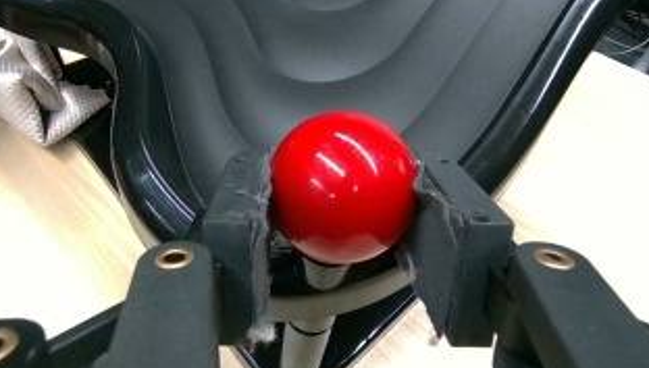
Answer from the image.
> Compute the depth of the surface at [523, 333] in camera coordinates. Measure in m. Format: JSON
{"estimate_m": 0.068}
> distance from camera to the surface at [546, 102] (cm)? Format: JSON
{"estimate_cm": 10.6}
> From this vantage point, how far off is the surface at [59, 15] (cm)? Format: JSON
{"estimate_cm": 16.6}
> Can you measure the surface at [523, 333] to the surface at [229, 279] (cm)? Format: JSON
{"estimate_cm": 4.4}
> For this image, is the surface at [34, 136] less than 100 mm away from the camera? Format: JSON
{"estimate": false}
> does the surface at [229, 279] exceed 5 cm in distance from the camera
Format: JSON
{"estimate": true}
